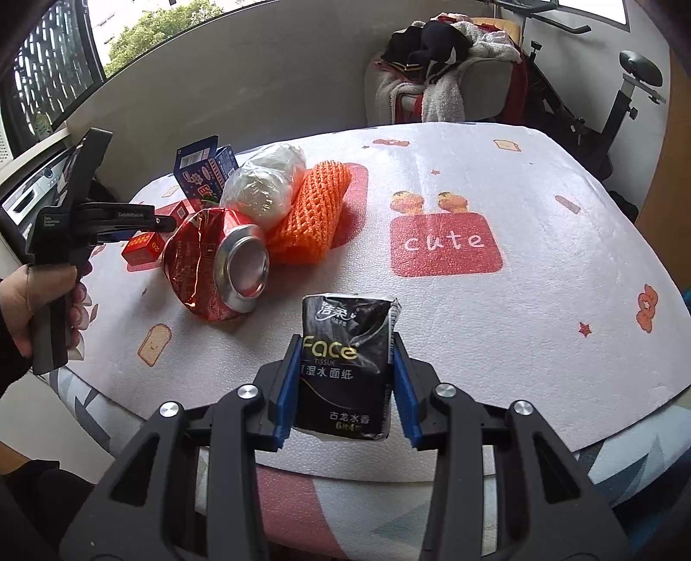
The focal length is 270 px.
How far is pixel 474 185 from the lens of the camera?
0.264 meters

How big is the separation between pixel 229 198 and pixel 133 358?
192 millimetres

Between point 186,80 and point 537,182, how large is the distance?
1217 mm

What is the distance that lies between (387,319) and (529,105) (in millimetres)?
1215

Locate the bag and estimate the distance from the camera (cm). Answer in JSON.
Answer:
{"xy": [264, 190], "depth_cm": 20.0}

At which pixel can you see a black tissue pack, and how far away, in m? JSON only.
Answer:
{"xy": [348, 363], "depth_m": 0.104}

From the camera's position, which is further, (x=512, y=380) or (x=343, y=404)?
(x=512, y=380)

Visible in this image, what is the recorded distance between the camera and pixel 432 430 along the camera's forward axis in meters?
0.064

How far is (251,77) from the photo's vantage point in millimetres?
830

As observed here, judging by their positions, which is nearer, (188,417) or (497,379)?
(188,417)

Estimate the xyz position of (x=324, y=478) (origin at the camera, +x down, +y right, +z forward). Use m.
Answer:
(0.115, -0.012, 0.119)

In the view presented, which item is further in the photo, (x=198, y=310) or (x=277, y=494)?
(x=198, y=310)

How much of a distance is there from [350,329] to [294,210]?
0.447ft

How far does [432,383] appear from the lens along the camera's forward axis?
0.083 metres

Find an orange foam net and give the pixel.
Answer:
(311, 216)

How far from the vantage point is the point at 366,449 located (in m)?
0.126

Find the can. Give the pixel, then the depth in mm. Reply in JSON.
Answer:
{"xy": [216, 268], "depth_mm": 169}

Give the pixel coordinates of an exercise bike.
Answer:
(622, 99)

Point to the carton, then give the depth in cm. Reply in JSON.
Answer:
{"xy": [203, 173], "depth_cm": 28.8}

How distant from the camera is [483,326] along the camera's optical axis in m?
0.159

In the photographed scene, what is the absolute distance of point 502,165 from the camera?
28.6 centimetres

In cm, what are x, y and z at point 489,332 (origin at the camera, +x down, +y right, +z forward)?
(3.7, 9.5, 15.5)

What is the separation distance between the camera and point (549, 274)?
0.556 ft
